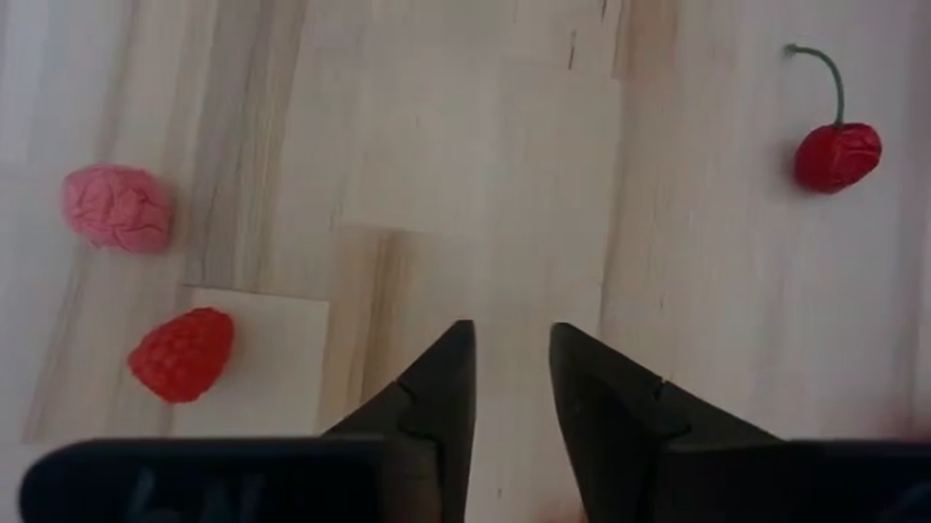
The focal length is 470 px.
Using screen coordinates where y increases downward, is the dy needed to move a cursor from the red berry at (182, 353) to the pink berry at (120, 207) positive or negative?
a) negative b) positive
a
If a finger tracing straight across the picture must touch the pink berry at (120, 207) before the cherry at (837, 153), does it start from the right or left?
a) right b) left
b
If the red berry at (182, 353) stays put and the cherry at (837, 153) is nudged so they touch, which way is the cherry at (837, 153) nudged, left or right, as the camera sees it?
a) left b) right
a
